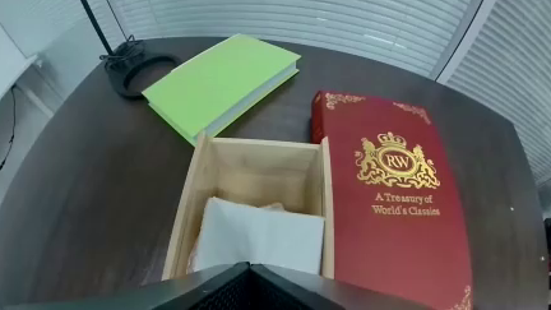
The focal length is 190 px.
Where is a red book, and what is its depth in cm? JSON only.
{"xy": [401, 204], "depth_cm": 15.1}
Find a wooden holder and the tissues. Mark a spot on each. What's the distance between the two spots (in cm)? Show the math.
Wooden holder: at (183, 223), depth ≈ 12.7 cm
Tissues: at (268, 234), depth ≈ 12.5 cm
Offset across the image ≈ 5.9 cm
Depth offset = 12.7 - 12.5 = 0.2 cm
Distance = sqrt(offset across the image^2 + depth offset^2) = sqrt(5.9^2 + 0.2^2) = 5.9 cm
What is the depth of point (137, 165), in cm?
24.9
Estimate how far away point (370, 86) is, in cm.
29.3
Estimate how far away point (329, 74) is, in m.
0.31
